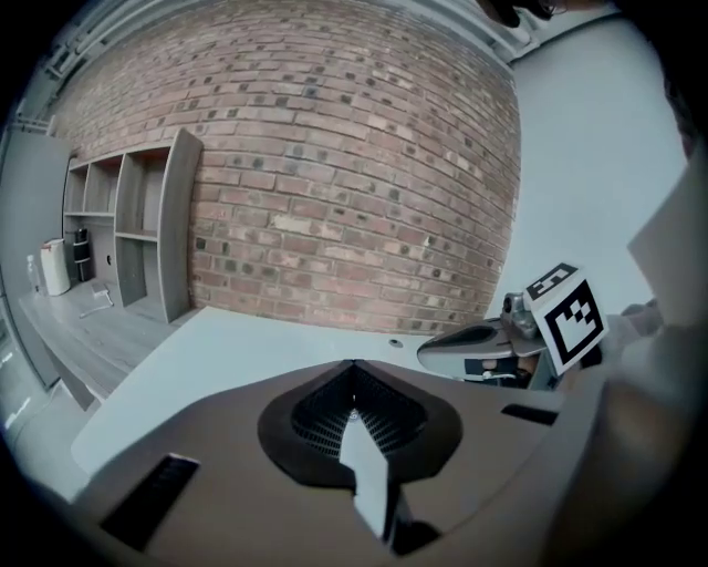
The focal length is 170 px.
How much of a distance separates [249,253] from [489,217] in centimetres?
97.3

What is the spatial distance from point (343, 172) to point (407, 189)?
223 millimetres

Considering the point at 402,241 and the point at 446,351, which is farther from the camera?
the point at 402,241

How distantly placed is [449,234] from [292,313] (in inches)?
26.24

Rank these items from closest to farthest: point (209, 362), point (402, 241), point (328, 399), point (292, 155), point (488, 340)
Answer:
point (328, 399) < point (488, 340) < point (209, 362) < point (292, 155) < point (402, 241)

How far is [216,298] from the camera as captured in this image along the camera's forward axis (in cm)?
50.1

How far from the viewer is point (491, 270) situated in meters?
0.690

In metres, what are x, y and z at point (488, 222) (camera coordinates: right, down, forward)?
(0.606, -0.268, 0.609)

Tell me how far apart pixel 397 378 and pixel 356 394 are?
3.7 cm

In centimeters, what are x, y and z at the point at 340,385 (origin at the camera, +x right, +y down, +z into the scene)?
(-0.7, 5.7, 8.2)

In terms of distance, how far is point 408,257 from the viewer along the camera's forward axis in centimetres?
58.8

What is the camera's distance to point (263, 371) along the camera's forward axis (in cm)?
34.8

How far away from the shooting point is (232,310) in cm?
52.6

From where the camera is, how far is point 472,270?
0.665 metres

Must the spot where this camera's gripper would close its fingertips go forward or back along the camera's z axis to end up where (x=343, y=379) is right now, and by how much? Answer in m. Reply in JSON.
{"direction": "back", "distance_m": 0.024}

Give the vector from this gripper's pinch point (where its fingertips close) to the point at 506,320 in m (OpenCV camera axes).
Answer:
(0.166, -0.009, 0.040)

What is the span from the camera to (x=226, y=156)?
37.5cm

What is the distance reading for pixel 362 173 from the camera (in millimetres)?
474

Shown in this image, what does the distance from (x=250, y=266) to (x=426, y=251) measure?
62.1 centimetres

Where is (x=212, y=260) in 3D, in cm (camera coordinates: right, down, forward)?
(-47.2, -7.0, 46.3)

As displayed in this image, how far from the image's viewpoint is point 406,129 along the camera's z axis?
446 millimetres

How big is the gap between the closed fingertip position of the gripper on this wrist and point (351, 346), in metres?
0.462

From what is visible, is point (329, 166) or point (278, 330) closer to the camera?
point (329, 166)

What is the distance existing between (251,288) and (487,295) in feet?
3.481

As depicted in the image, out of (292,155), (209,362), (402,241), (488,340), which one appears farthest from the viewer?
(402,241)

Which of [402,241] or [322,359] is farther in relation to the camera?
[402,241]

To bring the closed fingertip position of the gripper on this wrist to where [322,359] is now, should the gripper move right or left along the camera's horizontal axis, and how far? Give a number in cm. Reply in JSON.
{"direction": "left", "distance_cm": 9.7}
